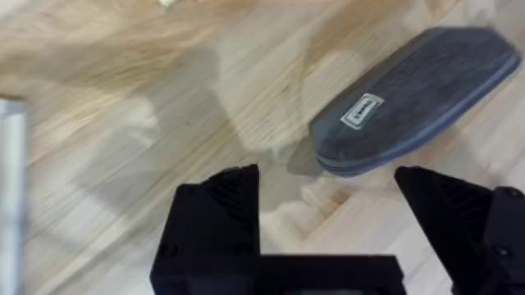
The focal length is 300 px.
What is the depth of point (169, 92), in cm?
26.4
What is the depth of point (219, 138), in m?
0.285
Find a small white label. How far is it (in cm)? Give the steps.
Location: (354, 117)
Edges: (348, 125), (376, 96)
Size in the image = √((376 − 348)² + (125 − 96)²) = 40 px
Real size ≈ 3.8 cm
Depth = focal length × real size ÷ size in the image = 300 × 3.8 ÷ 40 = 28.5 cm
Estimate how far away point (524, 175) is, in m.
0.445
